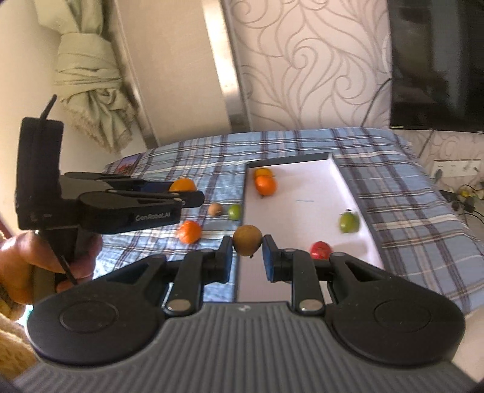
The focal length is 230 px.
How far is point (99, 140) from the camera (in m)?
0.614
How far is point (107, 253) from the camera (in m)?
0.347
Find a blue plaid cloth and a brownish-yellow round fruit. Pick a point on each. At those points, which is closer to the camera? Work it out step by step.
Blue plaid cloth: at (427, 246), depth ≈ 23.6 cm
Brownish-yellow round fruit: at (247, 236), depth ≈ 13.5 cm
Compare the depths: 13.5 < 23.6
Answer: brownish-yellow round fruit
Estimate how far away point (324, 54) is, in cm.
55.6
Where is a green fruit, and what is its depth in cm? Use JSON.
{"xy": [348, 220], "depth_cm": 29.0}
